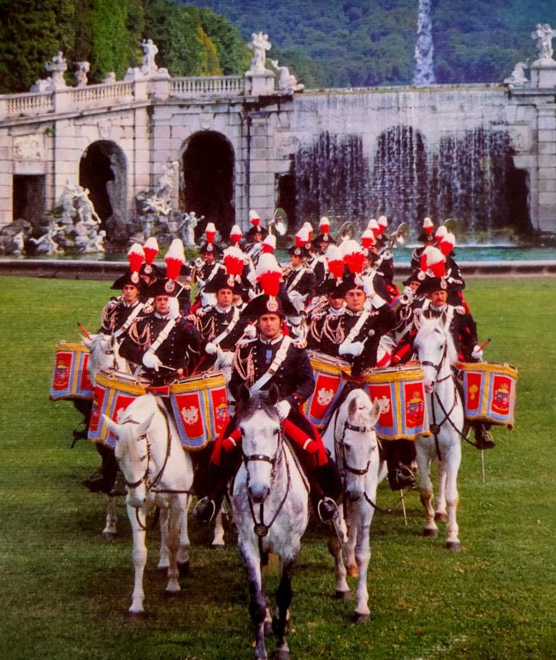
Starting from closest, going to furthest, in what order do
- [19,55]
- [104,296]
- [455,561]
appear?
[455,561] < [104,296] < [19,55]

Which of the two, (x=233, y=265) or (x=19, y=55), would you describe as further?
(x=19, y=55)

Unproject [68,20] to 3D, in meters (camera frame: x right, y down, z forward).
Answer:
(-7.51, -11.14, 43.75)

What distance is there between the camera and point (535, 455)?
15047 mm

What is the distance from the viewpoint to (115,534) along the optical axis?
11625mm

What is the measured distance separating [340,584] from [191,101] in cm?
3588

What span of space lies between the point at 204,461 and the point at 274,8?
3413 centimetres

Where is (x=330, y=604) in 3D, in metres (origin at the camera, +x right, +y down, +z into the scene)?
(0.41, 2.15, 9.52)

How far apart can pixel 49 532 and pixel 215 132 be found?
33.7 m

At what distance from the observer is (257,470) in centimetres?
786

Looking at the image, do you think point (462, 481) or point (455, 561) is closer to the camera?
point (455, 561)

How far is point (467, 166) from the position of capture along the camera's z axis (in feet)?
143

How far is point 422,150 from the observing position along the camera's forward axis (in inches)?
1700

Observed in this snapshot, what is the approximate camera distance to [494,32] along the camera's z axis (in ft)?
140

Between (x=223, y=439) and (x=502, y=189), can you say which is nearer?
(x=223, y=439)

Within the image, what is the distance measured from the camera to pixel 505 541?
1135cm

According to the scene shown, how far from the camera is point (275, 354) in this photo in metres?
9.23

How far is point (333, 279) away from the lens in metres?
11.7

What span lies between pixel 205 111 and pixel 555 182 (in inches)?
500

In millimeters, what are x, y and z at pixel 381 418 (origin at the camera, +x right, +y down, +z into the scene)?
(868, 746, 10258)

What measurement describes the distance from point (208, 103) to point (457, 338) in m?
32.6

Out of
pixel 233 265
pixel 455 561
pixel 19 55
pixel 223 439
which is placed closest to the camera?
pixel 223 439

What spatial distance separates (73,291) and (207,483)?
2005 cm
